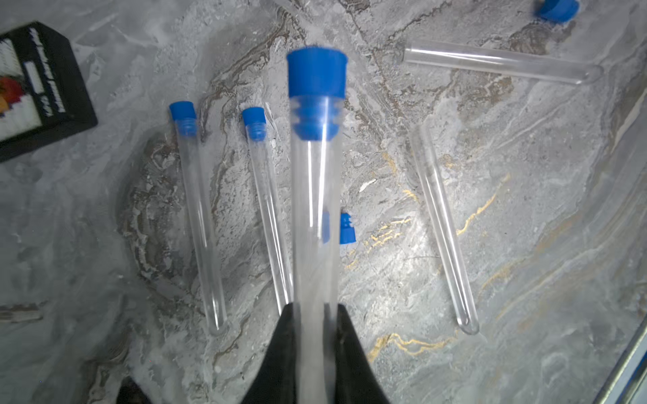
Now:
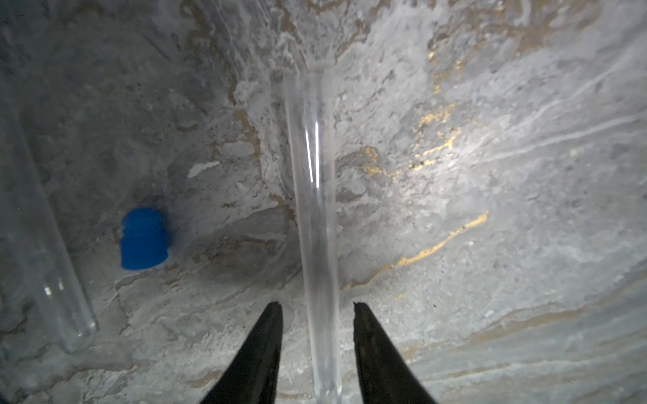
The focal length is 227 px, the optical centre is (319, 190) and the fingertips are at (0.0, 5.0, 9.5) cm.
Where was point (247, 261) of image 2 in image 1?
[396, 234]
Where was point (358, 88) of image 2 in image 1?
[434, 131]
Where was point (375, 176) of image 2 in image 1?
[452, 167]
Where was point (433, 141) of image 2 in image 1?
[472, 145]
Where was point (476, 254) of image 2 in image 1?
[513, 195]
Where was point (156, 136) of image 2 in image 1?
[343, 174]
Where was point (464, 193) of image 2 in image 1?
[495, 165]
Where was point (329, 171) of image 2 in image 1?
[432, 169]
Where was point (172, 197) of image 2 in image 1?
[351, 205]
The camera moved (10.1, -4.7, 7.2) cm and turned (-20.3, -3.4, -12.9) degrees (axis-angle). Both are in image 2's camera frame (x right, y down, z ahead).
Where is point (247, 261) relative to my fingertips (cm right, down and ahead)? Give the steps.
In image 1: (396, 234)
Lens distortion: small
Corrected for the turn = (396, 234) rotated by (20.3, 3.4, 12.9) degrees = (407, 171)
Shift in x = 407 − 247 = 160 px
Pixels from centre = 407 − 319 = 88 px
Depth = (focal length × move right − pixels from centre × move ahead) / shift = (227 × 10.1 − 88 × 7.2) / 160 = (2292.7 − 633.6) / 160 = 1659.1 / 160 = 10.4 cm
Right of the camera ≈ -3.3 cm
Down from the camera ≈ 3.0 cm
From the fingertips = (right, down, depth) − fingertips = (-3.3, 3.0, 10.4) − (0.0, 5.0, 9.5) = (-3.3, -2.0, 0.9) cm
Between the fingers? no
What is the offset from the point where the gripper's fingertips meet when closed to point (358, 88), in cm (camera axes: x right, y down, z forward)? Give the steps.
In image 1: (434, 131)
Lens distortion: small
Corrected for the turn = (434, 131) rotated by (20.3, 3.4, 12.9) degrees = (494, 65)
Shift in x = 494 − 358 = 136 px
Pixels from centre = 494 − 319 = 175 px
Depth = (focal length × move right − pixels from centre × move ahead) / shift = (227 × 10.1 − 175 × 7.2) / 136 = (2292.7 − 1260) / 136 = 1032.7 / 136 = 7.6 cm
Right of the camera ≈ 1.3 cm
Down from the camera ≈ -3.2 cm
From the fingertips = (right, down, depth) − fingertips = (1.3, -3.2, 7.6) − (0.0, 5.0, 9.5) = (1.3, -8.2, -1.9) cm
Between the fingers? no
